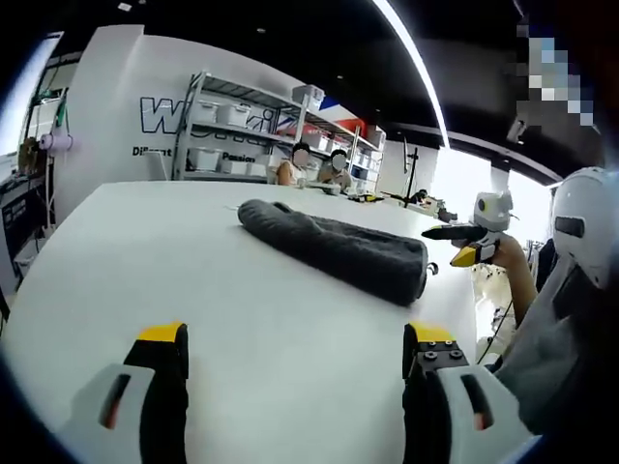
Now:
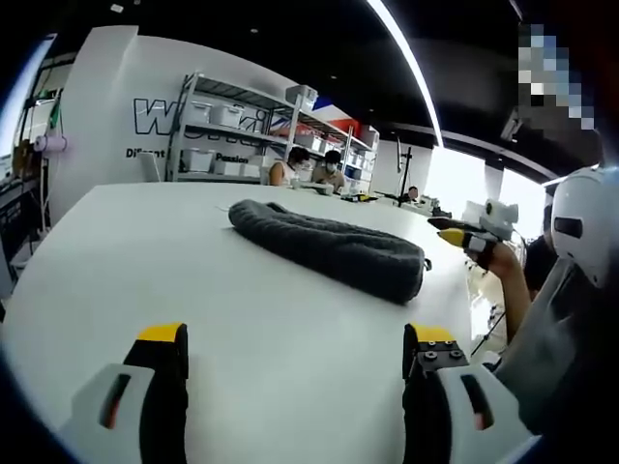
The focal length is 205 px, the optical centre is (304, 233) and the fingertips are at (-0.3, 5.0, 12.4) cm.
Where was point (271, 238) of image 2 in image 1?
[277, 237]
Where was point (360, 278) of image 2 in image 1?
[364, 279]
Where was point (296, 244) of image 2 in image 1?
[302, 243]
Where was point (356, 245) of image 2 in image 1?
[360, 245]
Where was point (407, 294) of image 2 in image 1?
[410, 296]
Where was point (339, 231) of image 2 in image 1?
[344, 232]
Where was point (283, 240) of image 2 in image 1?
[289, 239]
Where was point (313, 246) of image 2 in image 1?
[319, 246]
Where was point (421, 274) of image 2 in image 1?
[424, 276]
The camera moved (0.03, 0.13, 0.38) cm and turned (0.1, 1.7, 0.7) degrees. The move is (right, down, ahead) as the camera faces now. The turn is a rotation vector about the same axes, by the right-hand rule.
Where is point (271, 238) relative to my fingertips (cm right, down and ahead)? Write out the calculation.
Same point in image 1: (277, 237)
Lens distortion: small
With the camera's turn undone = (277, 237) rotated by (-0.1, -1.7, -0.7) degrees = (271, 238)
Disparity in x = 271 − 271 = 0 px, too small to triangulate
Depth by eye ≈ 31.6 cm
Right of the camera = (x − centre x) × depth ÷ focal length = (271 − 304) × 31.6 ÷ 205 = -5.1 cm
Down from the camera = (y − centre y) × depth ÷ focal length = (238 − 233) × 31.6 ÷ 205 = 0.8 cm
From the fingertips = (right, down, depth) − fingertips = (-5.1, 0.8, 31.6) − (-0.3, 5.0, 12.4) = (-4.8, -4.2, 19.2) cm
Would closing now pinch that exact spot? no
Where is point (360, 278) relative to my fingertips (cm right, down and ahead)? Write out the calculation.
Same point in image 1: (364, 279)
Lens distortion: small
With the camera's turn undone = (364, 279) rotated by (-0.1, -1.7, -0.7) degrees = (358, 278)
Disparity in x = 358 − 360 = -2 px, too small to triangulate
Depth by eye ≈ 24.9 cm
Right of the camera ≈ 7.1 cm
Down from the camera ≈ 5.8 cm
From the fingertips = (right, down, depth) − fingertips = (7.1, 5.8, 24.9) − (-0.3, 5.0, 12.4) = (7.4, 0.8, 12.5) cm
Would closing now pinch that exact spot? no
